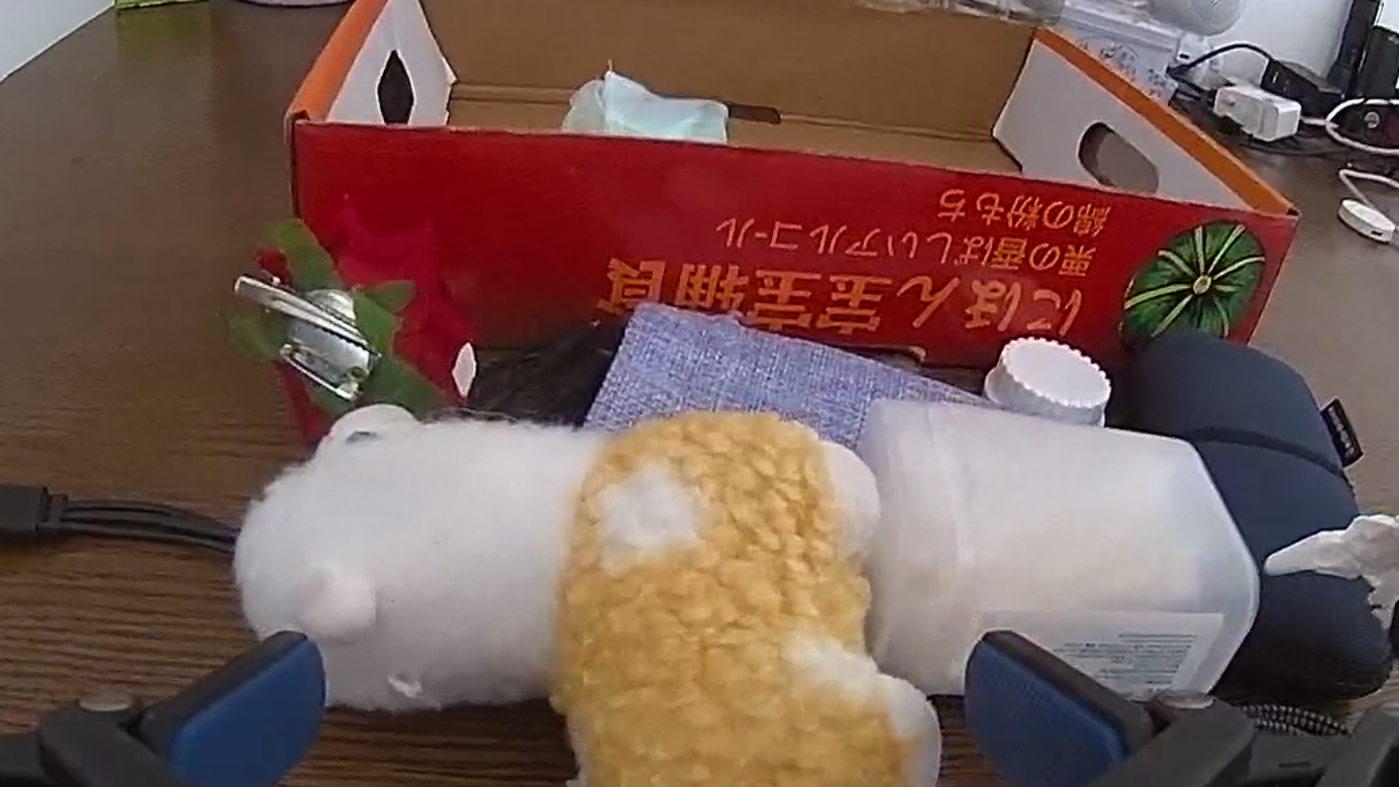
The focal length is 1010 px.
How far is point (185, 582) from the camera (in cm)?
21.4
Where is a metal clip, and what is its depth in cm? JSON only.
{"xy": [326, 344], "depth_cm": 23.4}
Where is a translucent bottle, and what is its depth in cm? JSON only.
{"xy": [1054, 556], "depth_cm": 19.1}
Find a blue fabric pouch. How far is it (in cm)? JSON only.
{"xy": [723, 365], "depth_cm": 26.9}
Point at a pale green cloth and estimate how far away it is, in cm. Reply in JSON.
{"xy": [649, 108], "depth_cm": 33.0}
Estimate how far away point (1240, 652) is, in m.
0.207
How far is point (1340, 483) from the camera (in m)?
0.246
